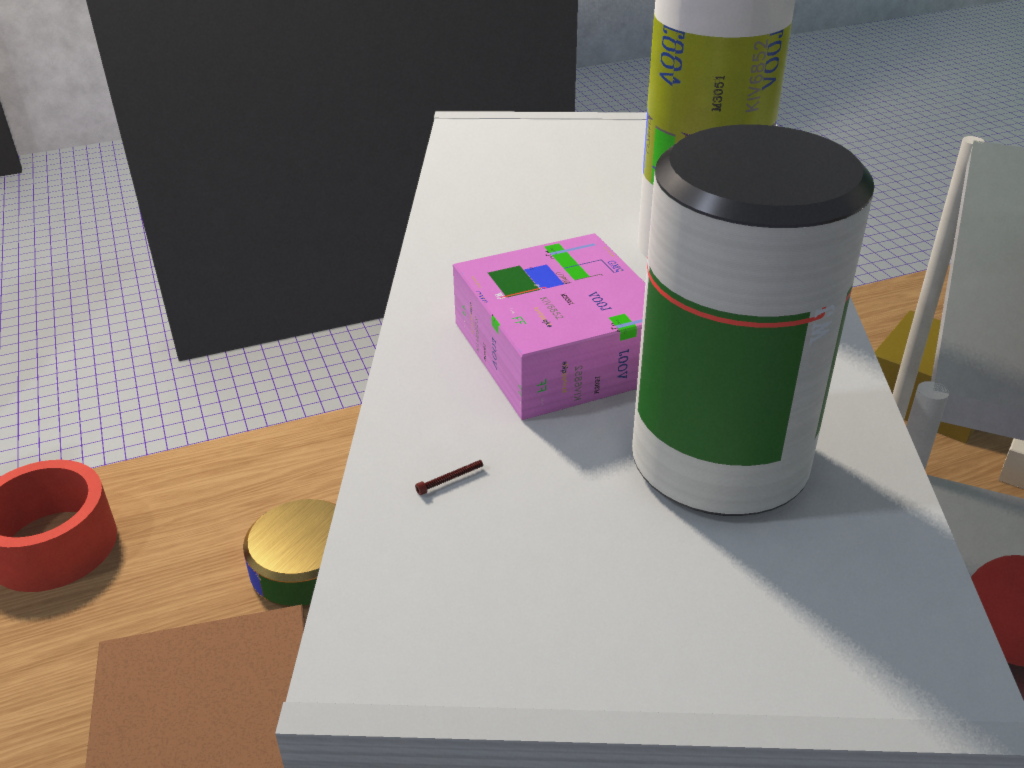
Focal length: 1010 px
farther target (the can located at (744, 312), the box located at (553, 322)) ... box
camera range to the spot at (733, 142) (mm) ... 320
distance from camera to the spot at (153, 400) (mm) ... 1988
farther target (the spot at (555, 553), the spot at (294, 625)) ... spot at (294, 625)
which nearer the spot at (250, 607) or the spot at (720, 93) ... spot at (720, 93)
